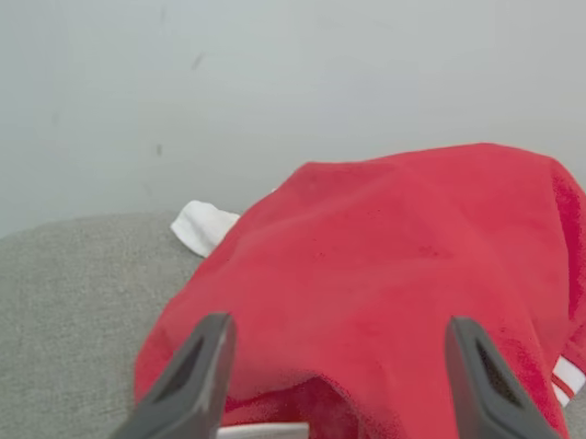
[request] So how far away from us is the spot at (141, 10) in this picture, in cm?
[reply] about 47.0 centimeters
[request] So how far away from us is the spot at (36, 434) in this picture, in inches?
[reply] about 7.9 inches
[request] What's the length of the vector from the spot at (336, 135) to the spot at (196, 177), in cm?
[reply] about 15.0 centimeters
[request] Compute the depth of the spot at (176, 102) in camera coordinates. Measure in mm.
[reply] about 517 millimeters
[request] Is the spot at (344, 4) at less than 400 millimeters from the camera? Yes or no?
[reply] no
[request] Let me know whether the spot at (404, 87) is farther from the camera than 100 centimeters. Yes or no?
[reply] no
